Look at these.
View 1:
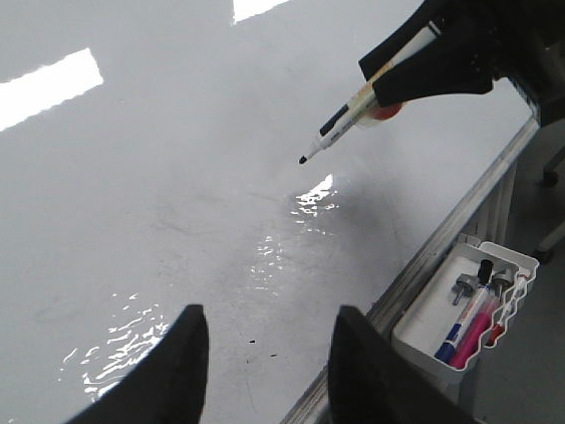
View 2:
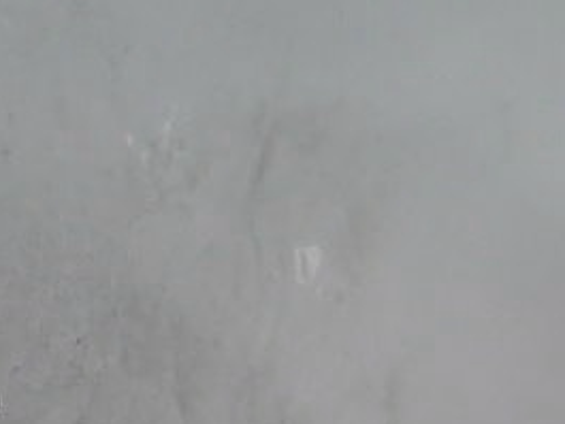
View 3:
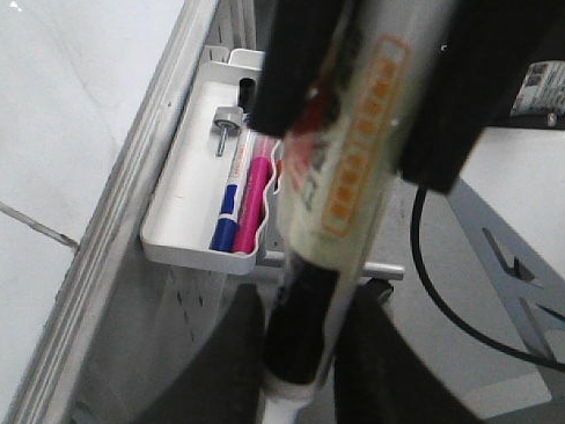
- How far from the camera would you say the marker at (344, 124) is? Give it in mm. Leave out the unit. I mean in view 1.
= 363
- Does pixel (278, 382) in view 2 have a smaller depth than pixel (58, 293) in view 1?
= yes
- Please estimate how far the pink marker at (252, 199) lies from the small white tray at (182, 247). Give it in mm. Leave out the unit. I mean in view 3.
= 67
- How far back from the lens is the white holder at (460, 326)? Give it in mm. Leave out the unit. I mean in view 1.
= 599
